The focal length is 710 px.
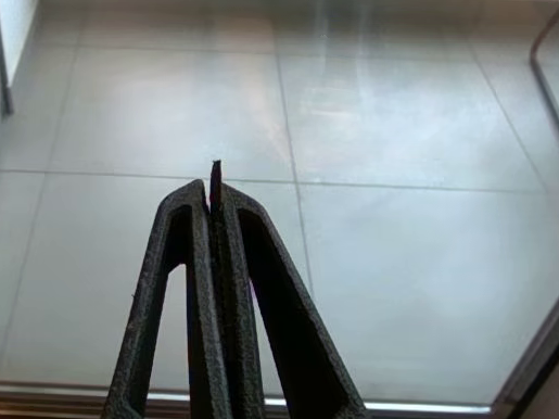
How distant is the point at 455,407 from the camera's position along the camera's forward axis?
4.035 ft

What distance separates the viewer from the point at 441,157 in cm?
86.3

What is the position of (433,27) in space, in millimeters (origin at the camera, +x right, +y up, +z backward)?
(153, 186, -776)

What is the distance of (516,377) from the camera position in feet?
3.792

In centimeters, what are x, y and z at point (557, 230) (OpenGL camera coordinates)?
(33.5, -2.8, -94.3)

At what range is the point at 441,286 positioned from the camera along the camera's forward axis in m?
1.015

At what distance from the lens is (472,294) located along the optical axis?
3.377ft

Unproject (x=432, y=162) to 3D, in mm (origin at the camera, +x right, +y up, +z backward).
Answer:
(171, 53, -867)

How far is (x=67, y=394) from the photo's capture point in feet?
3.734

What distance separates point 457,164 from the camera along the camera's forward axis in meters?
0.866

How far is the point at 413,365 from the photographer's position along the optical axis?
3.775 ft

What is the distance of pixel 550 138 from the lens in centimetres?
83.7
